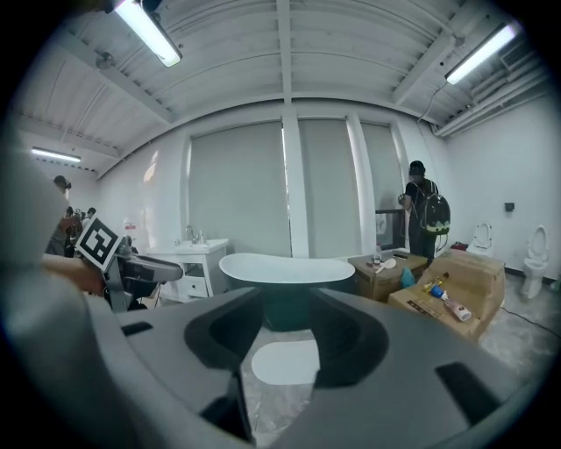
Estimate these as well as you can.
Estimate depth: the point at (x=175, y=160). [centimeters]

approximately 161.4 centimeters

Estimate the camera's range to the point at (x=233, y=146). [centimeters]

approximately 174.0 centimeters

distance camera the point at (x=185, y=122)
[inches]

approximately 59.5 inches

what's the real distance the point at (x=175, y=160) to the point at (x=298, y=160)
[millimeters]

approximately 1901 millimeters

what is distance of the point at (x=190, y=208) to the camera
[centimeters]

approximately 180.2 centimeters

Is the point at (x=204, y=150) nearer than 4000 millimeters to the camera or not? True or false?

true

